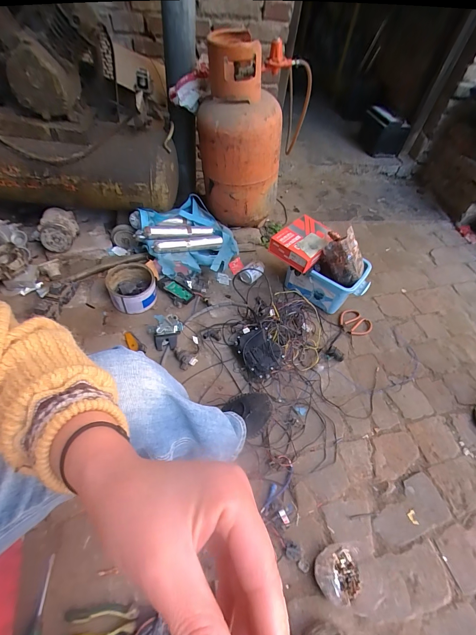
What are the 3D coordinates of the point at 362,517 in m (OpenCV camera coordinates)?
(0.293, 0.470, 0.706)

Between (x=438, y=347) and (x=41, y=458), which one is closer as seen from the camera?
(x=41, y=458)

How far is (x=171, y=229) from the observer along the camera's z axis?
3.728 ft

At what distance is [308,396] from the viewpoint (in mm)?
863

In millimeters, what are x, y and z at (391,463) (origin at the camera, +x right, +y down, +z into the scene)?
(402, 381, 785)

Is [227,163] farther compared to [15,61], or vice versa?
[227,163]

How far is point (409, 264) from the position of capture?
4.303 ft

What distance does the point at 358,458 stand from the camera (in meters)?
0.787

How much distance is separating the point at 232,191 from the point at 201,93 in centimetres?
32.7

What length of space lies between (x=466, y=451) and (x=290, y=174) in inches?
58.67

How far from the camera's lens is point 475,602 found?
621 mm

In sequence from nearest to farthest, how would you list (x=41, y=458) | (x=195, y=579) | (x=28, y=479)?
1. (x=195, y=579)
2. (x=41, y=458)
3. (x=28, y=479)

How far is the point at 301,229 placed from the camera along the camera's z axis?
100.9 cm

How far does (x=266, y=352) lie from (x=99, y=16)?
3.148 feet

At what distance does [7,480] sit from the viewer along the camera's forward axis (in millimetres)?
319

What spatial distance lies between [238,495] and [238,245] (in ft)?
3.786

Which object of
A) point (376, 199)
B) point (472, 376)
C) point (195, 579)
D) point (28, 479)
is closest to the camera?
point (195, 579)

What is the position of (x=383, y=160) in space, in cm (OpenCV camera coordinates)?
(84.7, -91.2, 174.2)

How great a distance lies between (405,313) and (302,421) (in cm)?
61.5

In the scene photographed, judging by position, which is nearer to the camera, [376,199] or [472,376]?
[472,376]

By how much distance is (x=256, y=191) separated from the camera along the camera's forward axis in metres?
1.165

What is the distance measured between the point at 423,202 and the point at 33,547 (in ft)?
6.848

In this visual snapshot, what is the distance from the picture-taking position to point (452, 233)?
4.831ft
